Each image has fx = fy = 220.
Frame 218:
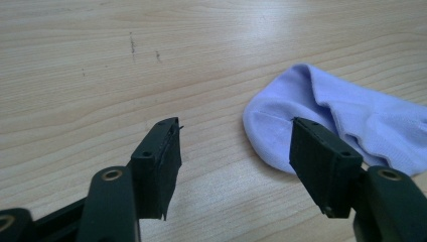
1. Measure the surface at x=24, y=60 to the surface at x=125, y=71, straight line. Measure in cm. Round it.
9 cm
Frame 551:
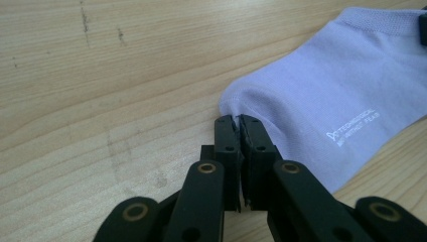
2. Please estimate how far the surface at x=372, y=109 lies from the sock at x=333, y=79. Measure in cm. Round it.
3 cm
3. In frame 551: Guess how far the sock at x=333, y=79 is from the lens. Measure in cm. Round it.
14 cm
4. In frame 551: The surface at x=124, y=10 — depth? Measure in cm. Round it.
16 cm
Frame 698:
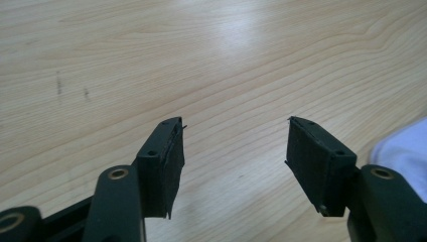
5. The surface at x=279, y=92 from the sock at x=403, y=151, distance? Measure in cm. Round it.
10 cm
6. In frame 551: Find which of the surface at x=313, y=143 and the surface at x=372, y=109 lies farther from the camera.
the surface at x=372, y=109
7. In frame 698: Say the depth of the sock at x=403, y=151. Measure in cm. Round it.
16 cm
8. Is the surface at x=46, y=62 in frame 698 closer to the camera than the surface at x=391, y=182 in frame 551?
no
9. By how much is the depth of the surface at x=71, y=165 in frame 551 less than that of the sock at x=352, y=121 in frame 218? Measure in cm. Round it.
4 cm
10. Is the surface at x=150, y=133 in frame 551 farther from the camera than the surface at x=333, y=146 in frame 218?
yes
